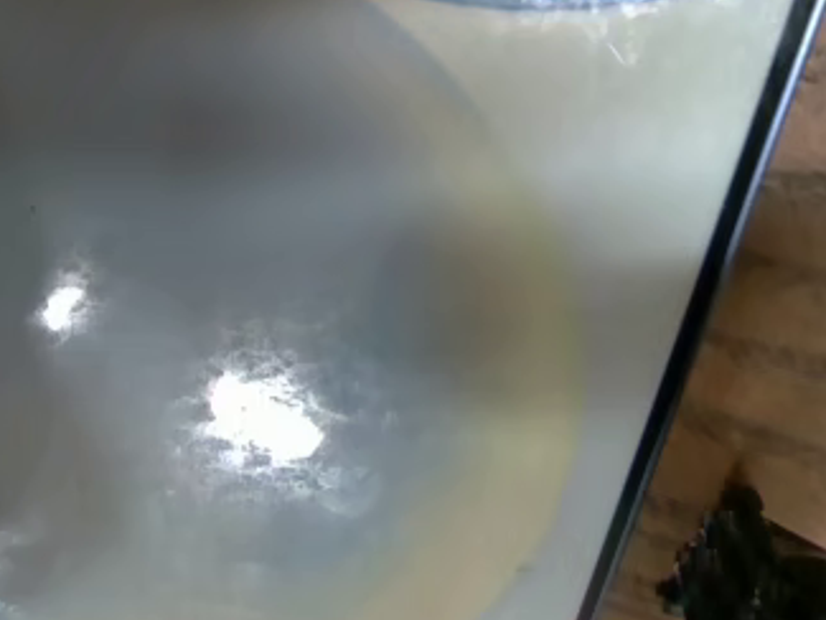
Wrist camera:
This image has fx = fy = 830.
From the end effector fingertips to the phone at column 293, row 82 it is 5.5 centimetres.
